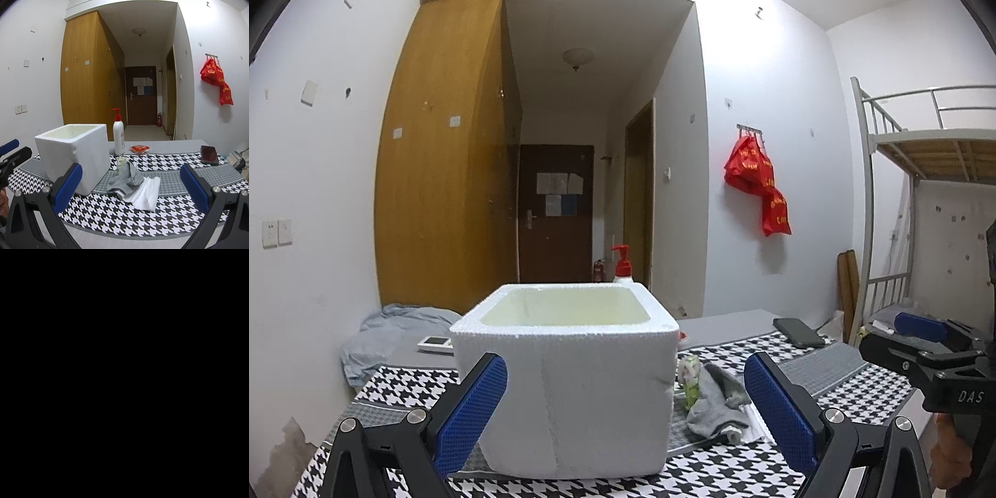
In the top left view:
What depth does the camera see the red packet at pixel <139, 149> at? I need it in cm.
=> 50.7 centimetres
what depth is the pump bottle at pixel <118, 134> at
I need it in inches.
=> 19.1 inches
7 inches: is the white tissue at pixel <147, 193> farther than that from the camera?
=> yes
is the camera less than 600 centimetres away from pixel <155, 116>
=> yes
